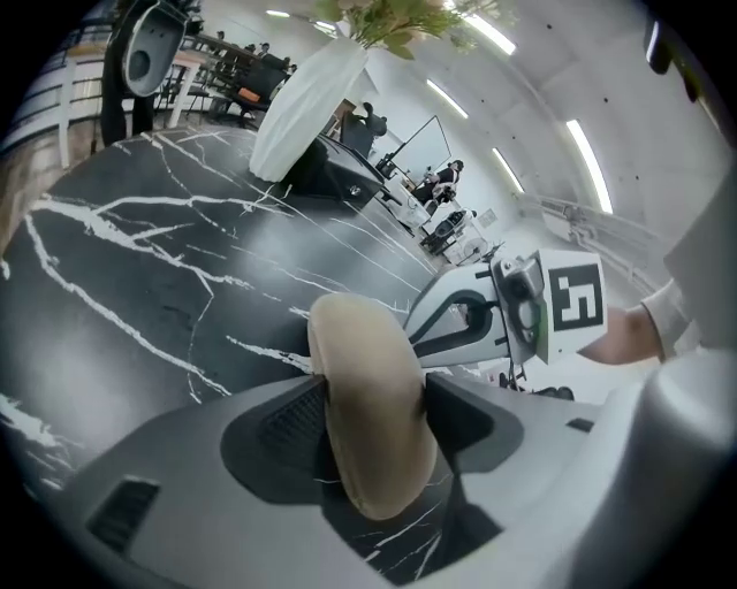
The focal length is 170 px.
distance camera point (496, 216)
Answer:
About 171.5 inches
What distance separates point (335, 185) from the camera?
Answer:
About 11.0 inches
how much farther is point (412, 241) compared to point (432, 418)
Answer:
About 19.7 inches
how far away is point (394, 310) from the camera in this shot
Answer:
About 10.0 inches
i need the depth for point (323, 217)
Answer:
About 9.9 inches
How much distance separates the camera from point (359, 189)?
Answer:
About 13.5 inches
